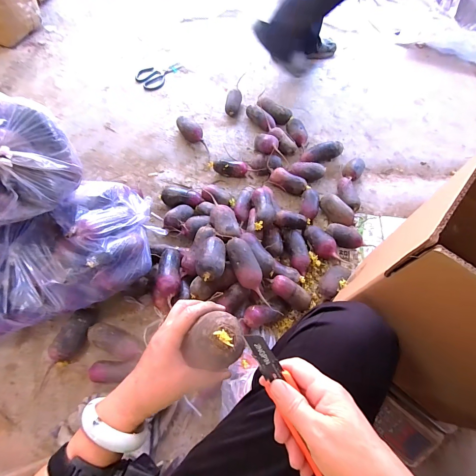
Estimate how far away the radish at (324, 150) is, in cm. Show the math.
Edges: (300, 158), (343, 148)
Real size ≈ 14.8 cm
Apparent size = √((343 − 300)² + (158 − 148)²) = 44 px
Focal length ≈ 290 px
Distance from the camera = focal length × real size ÷ apparent size = 290 × 14.8 ÷ 44 = 97.5 cm
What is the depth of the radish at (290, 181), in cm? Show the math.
Edges: (270, 172), (305, 190)
Real size ≈ 12.3 cm
Apparent size = √((305 − 270)² + (190 − 172)²) = 39 px
Distance from the camera = focal length × real size ÷ apparent size = 290 × 12.3 ÷ 39 = 91.5 cm
